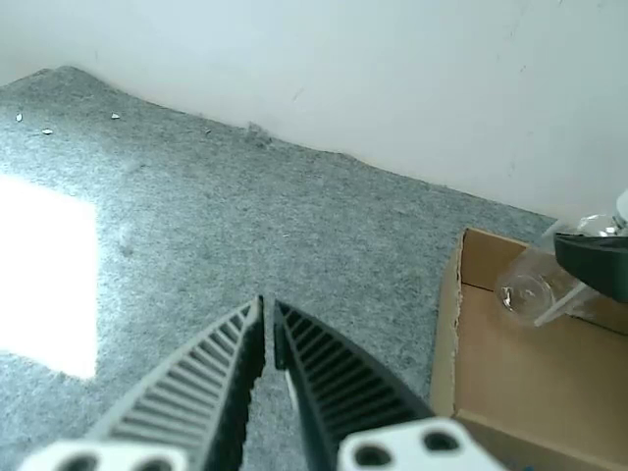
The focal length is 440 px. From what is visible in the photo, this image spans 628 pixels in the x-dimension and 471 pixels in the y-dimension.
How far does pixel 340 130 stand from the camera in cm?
52.9

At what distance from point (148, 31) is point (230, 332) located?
0.509m

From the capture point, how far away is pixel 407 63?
0.455 meters

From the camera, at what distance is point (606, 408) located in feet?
1.041

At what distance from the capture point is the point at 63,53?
0.552 m

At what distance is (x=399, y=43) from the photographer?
0.445 meters

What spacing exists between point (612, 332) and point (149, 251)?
1.267 feet

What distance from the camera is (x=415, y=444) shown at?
7.1cm

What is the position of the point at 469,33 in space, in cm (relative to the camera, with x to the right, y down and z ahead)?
(14.7, -19.2, 41.7)

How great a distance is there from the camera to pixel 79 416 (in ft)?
0.837

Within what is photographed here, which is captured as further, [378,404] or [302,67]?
[302,67]

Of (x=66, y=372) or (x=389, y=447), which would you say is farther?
(x=66, y=372)

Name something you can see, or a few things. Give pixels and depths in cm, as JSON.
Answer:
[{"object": "box", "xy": [510, 364], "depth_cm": 33.4}]

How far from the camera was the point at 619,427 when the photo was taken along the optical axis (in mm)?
307

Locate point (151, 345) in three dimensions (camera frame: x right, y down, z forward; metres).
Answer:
(-0.109, 0.072, 0.298)

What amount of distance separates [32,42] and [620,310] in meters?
0.695

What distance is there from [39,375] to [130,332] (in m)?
0.057

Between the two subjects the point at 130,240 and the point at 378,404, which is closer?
the point at 378,404
